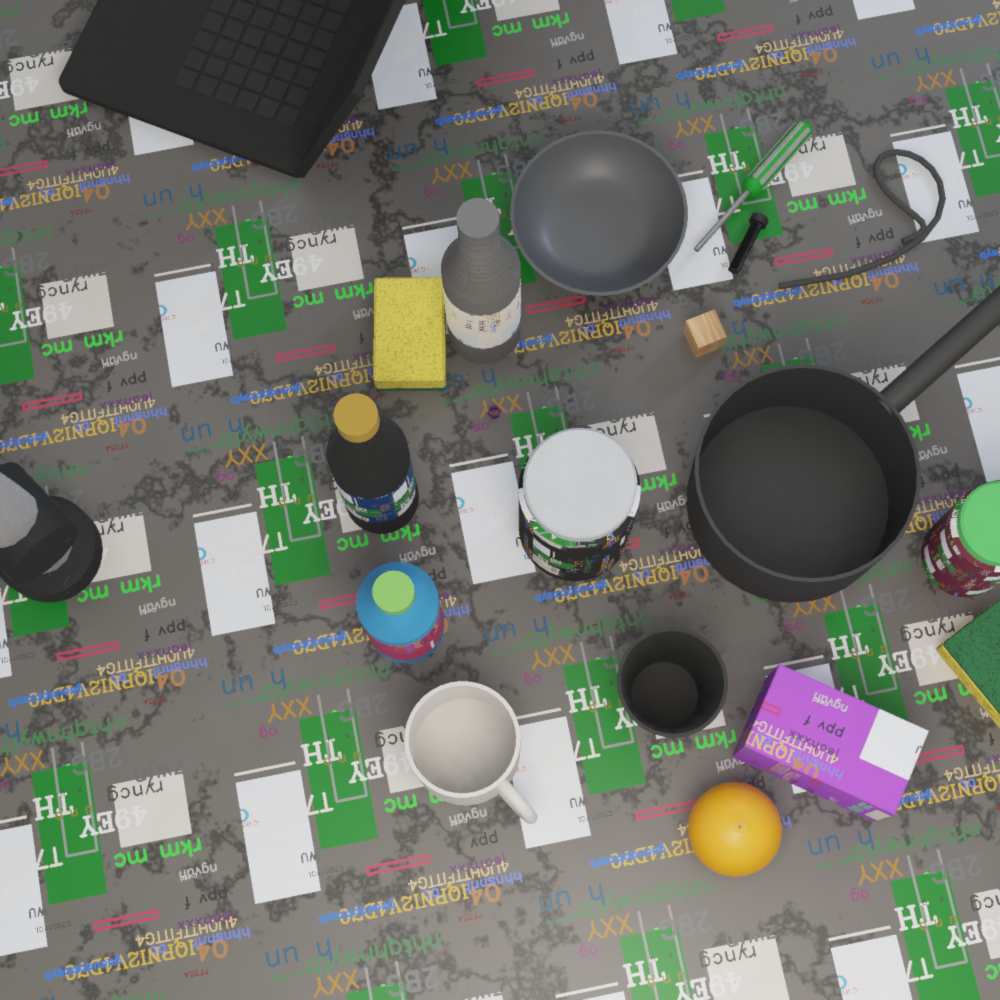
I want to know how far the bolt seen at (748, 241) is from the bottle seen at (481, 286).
0.28 m
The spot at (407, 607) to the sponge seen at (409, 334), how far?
0.27 m
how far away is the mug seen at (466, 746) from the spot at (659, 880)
0.18 m
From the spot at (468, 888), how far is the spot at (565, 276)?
0.50 m
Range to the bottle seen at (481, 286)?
1.28 m
